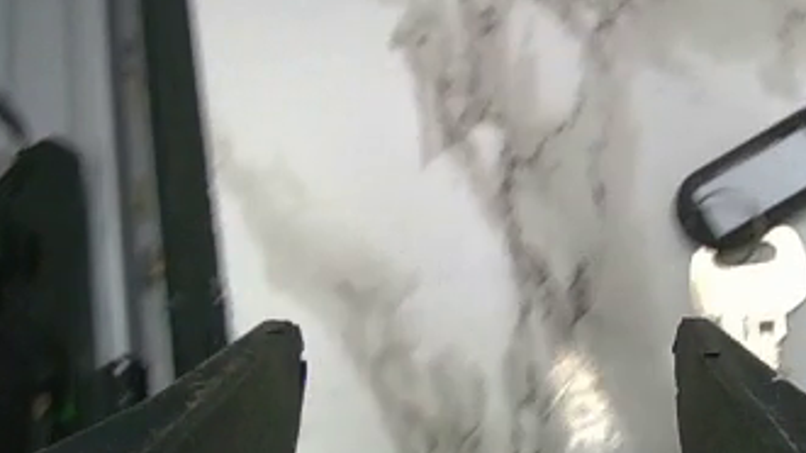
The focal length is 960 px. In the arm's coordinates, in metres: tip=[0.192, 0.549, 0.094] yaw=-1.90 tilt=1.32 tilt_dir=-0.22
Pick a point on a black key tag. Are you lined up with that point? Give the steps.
Black key tag: pixel (756, 188)
Where the gripper would land if it went straight down: (627, 441)
Offset right in the image ≈ 0.035 m
Offset up in the image ≈ 0.054 m
Image right, in the arm's axes = (cos(yaw), sin(yaw)) = (cos(-1.90), sin(-1.90)) = (-0.323, -0.946)
Image up, in the arm's axes = (-sin(yaw), cos(yaw)) = (0.946, -0.323)
Move = offset right × image right + offset up × image up = 0.035 × (-0.323, -0.946) + 0.054 × (0.946, -0.323) = (0.040, -0.051) m
New position = tip + move = (0.192, 0.549) + (0.040, -0.051) = (0.232, 0.498) m
Distance to move = √(0.040² + (-0.051)²) = 0.065 m
Lined up (within 0.02 m)? 0.065 ≥ 0.02, so no
